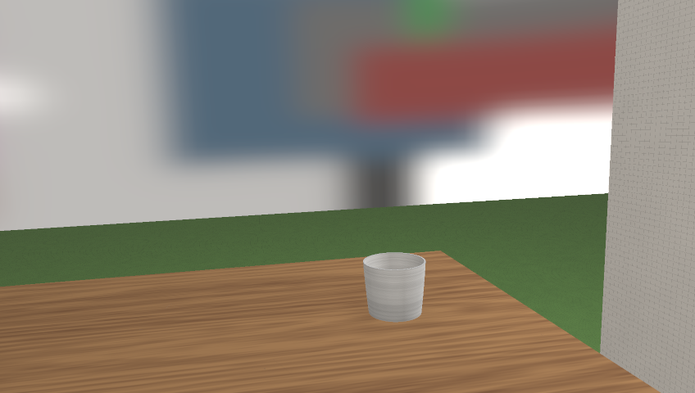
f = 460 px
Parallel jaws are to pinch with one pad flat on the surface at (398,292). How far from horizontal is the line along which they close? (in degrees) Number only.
5
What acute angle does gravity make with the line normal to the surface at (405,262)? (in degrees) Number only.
86
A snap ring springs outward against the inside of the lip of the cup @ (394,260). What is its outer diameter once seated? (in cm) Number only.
7
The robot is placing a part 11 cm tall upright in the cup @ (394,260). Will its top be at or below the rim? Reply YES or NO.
NO.
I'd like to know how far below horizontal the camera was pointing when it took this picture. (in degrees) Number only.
8
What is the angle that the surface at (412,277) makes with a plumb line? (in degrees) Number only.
4
